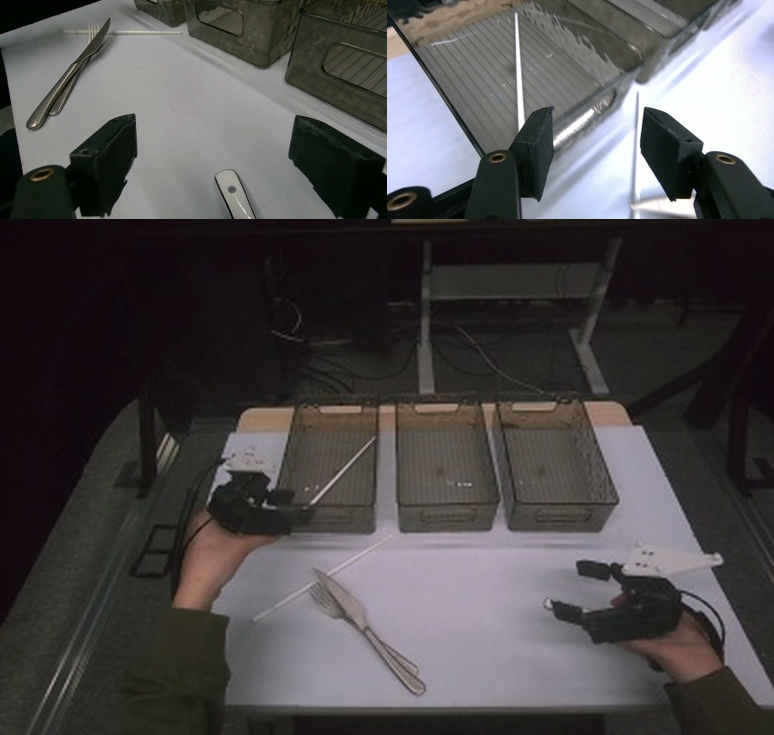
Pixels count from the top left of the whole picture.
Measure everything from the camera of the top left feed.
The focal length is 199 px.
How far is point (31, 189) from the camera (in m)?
0.052
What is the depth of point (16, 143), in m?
0.227
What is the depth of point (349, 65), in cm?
22.1
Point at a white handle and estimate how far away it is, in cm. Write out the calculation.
Pixel: (236, 196)
Edge pixels: (225, 201), (245, 192)
Size in pixels = √((245 − 225)² + (201 − 192)²) = 22 px
Physical size ≈ 1.5 cm
Distance = focal length × physical size ÷ size in pixels = 199 × 1.5 ÷ 22 = 13.6 cm
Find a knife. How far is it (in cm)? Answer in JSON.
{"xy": [73, 68], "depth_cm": 27.7}
